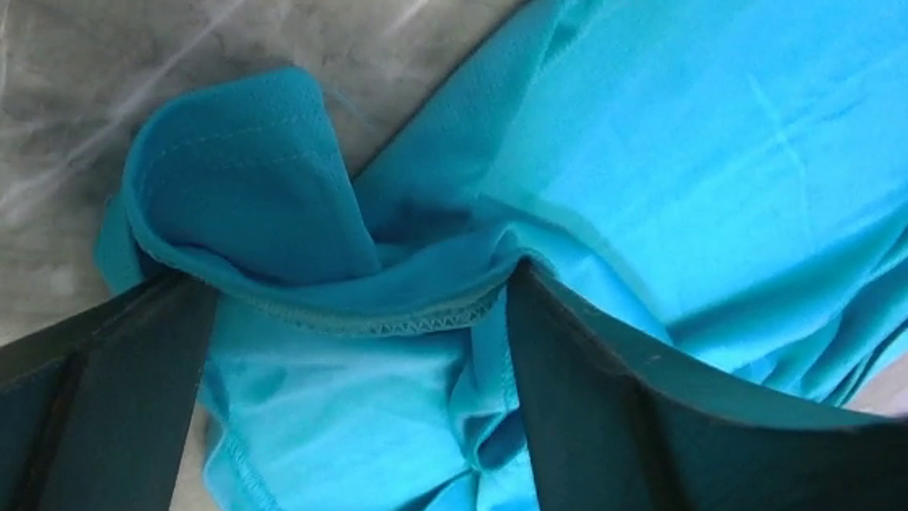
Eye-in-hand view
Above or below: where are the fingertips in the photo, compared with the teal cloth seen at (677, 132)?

below

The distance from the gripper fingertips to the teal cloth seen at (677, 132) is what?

0.118 m

